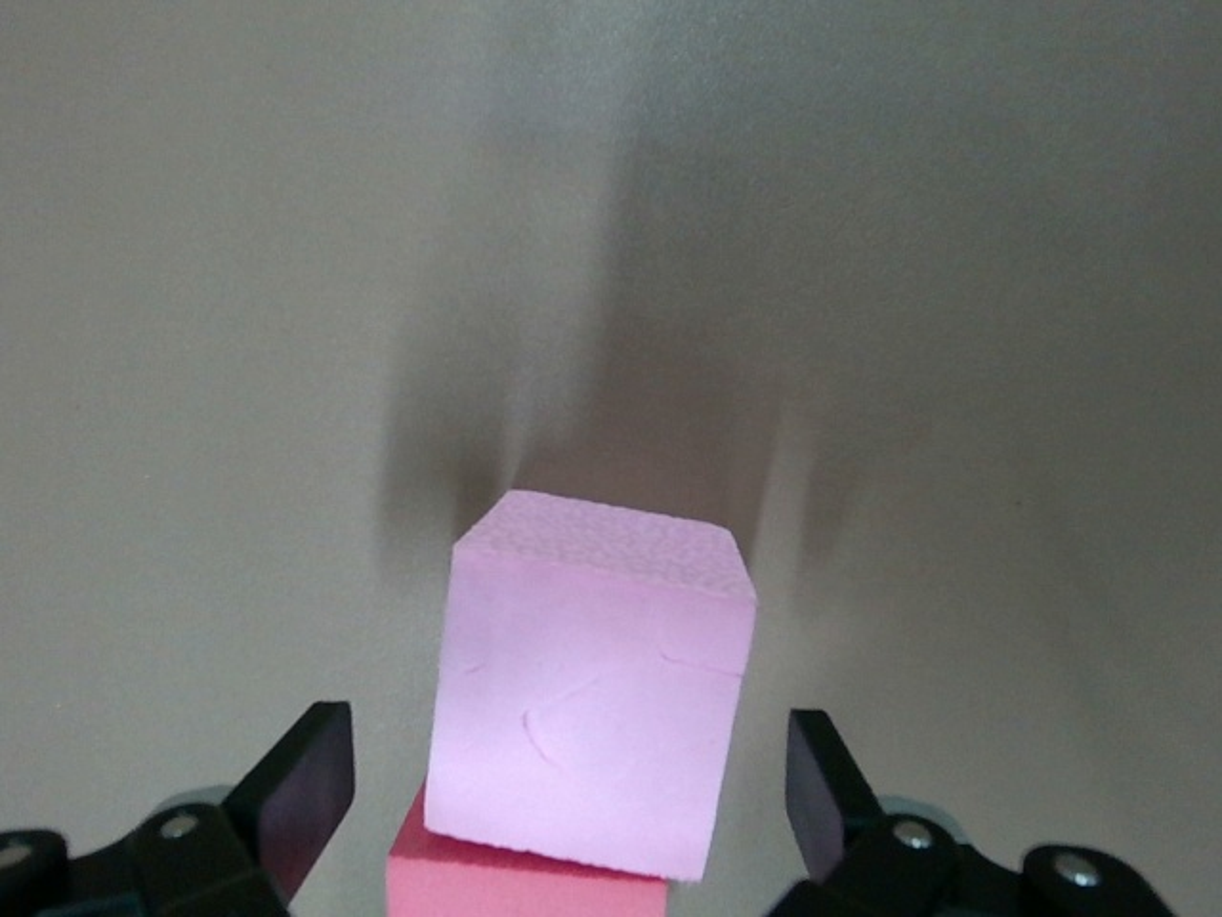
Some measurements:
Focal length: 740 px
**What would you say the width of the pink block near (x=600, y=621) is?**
5.9cm

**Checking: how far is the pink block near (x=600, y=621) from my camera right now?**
14.5cm

